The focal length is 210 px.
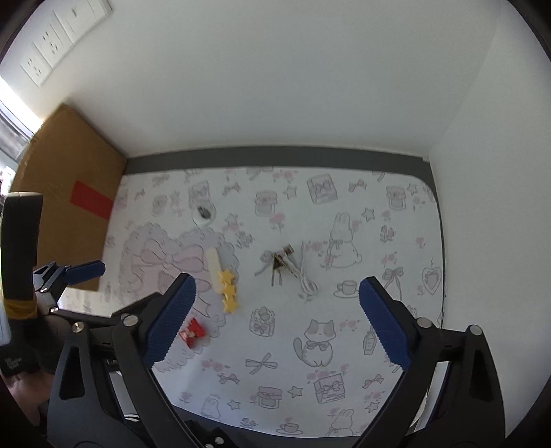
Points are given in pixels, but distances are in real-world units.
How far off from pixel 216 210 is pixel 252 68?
0.204 m

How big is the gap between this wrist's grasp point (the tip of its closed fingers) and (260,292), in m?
0.134

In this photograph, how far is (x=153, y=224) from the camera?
31.7cm

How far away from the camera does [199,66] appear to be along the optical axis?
20.1 centimetres

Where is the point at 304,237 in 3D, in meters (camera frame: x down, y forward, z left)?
(0.015, 0.266, -0.040)

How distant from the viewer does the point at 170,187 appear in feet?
1.095

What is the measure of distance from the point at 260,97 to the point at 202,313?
30.2cm

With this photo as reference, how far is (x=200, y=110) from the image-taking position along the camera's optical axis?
0.895 ft

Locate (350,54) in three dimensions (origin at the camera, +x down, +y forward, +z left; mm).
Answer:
(-195, 170, -88)

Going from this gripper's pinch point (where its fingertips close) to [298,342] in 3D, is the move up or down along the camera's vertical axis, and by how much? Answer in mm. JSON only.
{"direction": "down", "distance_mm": 102}

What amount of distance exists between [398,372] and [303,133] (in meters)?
0.364

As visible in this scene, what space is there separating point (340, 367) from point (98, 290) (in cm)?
44.1

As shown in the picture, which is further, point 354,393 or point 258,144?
point 258,144

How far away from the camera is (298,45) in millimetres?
171

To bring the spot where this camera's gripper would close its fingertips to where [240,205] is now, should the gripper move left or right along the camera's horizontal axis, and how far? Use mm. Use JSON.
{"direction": "left", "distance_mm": 47}

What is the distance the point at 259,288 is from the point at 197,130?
26.7cm

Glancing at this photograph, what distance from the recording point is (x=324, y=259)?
9.95 inches

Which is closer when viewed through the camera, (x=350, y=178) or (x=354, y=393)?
(x=354, y=393)

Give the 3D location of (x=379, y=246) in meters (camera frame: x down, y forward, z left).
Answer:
(0.027, 0.244, -0.135)

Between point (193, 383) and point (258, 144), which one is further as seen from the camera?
point (258, 144)

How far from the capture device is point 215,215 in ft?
0.984

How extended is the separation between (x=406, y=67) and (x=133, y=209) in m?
0.485

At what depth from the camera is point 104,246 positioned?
1.074 ft

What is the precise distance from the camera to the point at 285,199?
28.8 centimetres

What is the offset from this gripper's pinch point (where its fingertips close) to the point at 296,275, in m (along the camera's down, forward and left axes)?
(0.023, 0.124, -0.028)
